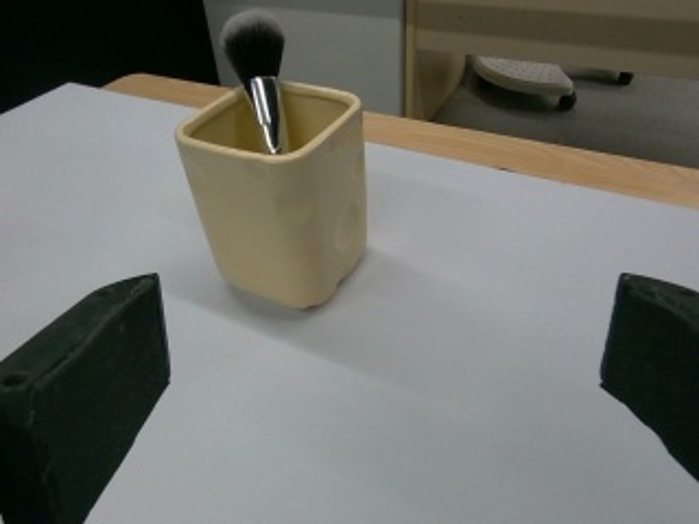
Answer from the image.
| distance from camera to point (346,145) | 24.7 cm |
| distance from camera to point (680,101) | 176.9 cm |
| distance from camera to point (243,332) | 28.2 cm |
